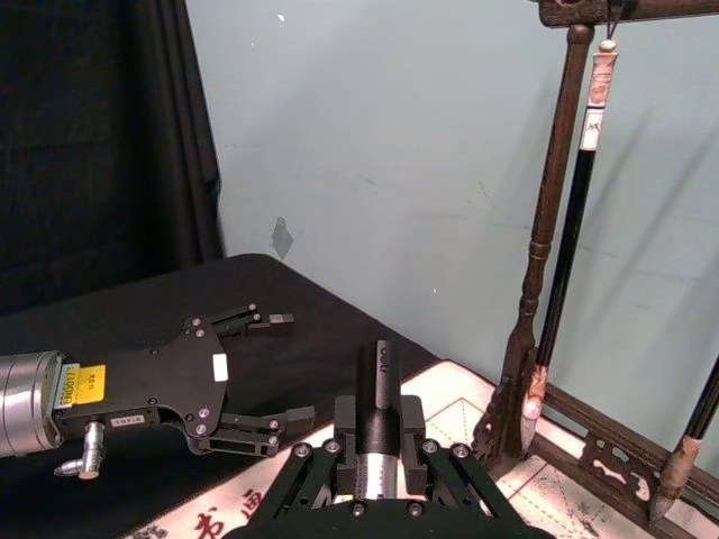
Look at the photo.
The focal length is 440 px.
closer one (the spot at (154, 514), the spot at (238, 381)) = The spot at (154, 514)
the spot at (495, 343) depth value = 0.445 m
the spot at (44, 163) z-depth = 0.727 m
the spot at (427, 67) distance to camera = 0.420 m
